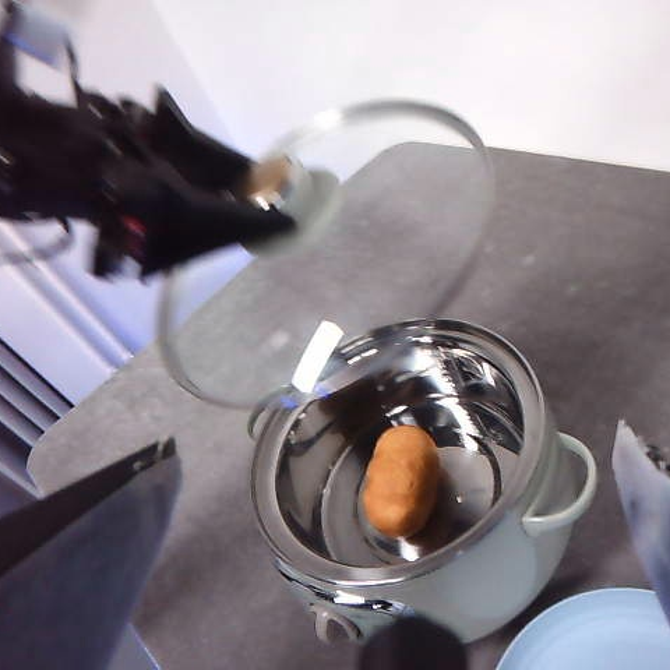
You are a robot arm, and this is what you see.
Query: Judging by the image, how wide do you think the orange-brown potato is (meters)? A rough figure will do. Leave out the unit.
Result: 0.06
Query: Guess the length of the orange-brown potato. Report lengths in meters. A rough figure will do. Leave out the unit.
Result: 0.09
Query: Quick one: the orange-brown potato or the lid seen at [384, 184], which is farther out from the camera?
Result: lid
